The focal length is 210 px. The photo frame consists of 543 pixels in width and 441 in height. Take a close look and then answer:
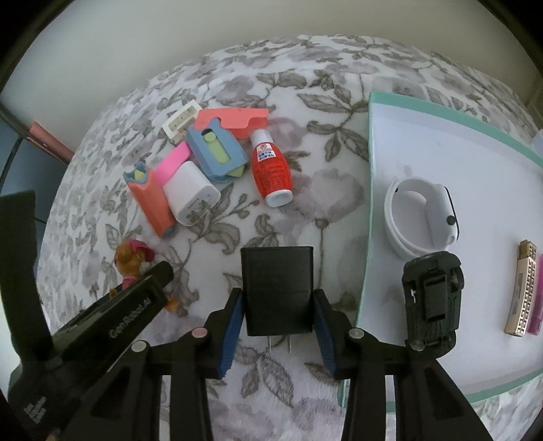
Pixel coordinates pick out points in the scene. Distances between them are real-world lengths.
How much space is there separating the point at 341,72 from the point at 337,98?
0.170 feet

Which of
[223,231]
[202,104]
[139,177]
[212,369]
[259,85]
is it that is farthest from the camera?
[202,104]

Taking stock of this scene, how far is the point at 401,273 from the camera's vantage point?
120 millimetres

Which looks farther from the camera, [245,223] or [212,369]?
[245,223]

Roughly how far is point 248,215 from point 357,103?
0.521 feet

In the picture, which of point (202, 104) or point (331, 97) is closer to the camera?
point (331, 97)

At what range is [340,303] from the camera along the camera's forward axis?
0.423 ft

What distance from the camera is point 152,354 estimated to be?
62mm

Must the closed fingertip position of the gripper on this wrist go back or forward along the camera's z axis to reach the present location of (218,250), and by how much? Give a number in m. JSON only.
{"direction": "forward", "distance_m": 0.034}

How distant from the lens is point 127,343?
68 mm

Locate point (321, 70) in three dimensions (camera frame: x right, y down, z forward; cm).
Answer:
(5.5, -20.0, 18.4)

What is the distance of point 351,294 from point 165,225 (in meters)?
0.158

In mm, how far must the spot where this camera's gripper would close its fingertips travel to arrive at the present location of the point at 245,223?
64

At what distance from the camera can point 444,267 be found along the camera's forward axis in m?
0.081

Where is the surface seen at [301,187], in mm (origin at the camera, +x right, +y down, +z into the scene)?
(20, -40, 159)

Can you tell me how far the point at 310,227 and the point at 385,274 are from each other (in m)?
0.063

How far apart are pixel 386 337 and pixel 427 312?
0.039 metres

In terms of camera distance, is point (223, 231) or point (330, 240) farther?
point (223, 231)

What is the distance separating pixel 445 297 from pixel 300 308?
8.1 centimetres

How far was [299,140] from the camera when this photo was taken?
17.1cm

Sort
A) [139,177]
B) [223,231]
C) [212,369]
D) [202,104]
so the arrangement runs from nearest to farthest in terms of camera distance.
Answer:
[212,369]
[139,177]
[223,231]
[202,104]

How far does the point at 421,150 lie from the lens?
135 millimetres

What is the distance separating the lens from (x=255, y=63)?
0.236 m

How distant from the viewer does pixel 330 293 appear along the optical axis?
0.133m

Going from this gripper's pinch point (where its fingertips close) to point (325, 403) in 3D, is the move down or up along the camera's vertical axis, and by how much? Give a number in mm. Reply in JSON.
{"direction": "down", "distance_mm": 79}

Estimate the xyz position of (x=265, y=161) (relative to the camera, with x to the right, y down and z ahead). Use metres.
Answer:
(-0.008, -0.059, 0.151)

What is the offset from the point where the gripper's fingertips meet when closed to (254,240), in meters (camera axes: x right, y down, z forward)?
(-0.017, -0.035, 0.028)
